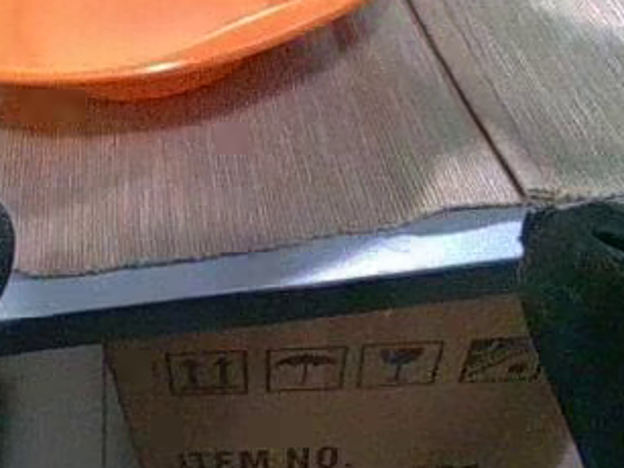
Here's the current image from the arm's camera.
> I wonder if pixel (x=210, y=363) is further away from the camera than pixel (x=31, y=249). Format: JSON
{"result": true}
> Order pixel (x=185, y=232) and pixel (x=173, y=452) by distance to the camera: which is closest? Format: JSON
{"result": "pixel (x=185, y=232)"}
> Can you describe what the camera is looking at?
An orange dish rests on a greyish-brown, finely striped surface with a rough edge. Below a shiny strip along that edge is a brown cardboard surface with printed handling symbols and text. Dark shapes, probably parts of the gripper, show at the sides.
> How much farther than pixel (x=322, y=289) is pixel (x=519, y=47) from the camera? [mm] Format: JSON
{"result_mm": 51}
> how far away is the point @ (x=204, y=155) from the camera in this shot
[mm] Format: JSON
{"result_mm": 258}
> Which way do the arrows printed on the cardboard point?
Upwards
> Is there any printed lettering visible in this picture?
Yes, there is some dark printed lettering near the bottom.
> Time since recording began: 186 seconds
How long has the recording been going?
186 seconds
